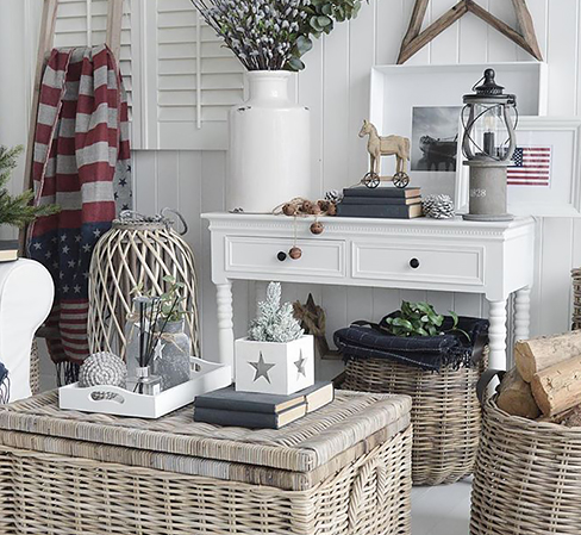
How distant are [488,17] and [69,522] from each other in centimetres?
203

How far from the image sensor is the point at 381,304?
3.78m

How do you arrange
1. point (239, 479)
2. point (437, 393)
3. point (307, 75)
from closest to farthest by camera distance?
point (239, 479) → point (437, 393) → point (307, 75)

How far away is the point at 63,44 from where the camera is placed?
13.7ft

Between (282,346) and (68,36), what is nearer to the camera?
(282,346)

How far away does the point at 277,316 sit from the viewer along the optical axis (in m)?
2.38

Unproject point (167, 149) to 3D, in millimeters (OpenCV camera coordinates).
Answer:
(-456, -436, 4049)

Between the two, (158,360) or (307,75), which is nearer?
(158,360)

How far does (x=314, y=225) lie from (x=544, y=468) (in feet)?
3.70

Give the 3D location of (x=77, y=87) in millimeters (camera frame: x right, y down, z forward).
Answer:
(-786, -666, 4031)

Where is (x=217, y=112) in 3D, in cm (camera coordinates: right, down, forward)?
(-26, -56, 393)

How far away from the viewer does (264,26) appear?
11.6ft

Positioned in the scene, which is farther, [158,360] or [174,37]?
[174,37]

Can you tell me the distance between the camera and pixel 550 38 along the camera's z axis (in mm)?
3447

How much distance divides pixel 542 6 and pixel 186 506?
2013mm

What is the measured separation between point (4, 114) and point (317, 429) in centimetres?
252

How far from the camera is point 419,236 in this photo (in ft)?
10.6

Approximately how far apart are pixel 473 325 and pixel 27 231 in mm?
1692

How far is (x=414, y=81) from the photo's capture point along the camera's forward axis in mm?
3624

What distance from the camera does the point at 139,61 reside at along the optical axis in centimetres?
403

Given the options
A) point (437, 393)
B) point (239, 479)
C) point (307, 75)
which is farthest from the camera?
point (307, 75)

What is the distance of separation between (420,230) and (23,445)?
4.47 ft

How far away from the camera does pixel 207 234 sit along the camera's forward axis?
4.06 metres
